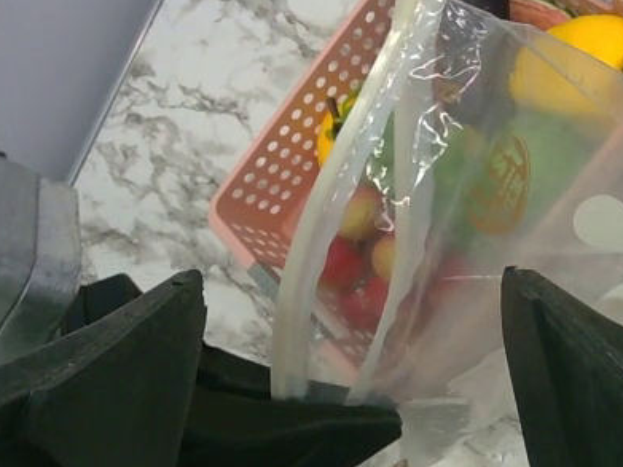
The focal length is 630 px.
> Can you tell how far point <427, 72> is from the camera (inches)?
about 6.5 inches
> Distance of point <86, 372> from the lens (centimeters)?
about 9.4 centimeters
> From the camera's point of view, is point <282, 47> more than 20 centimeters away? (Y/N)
Y
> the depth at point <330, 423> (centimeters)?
about 21.3 centimeters
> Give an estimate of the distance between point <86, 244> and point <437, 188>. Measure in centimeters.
about 55.5 centimeters
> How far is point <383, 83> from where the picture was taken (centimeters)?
about 16.4 centimeters
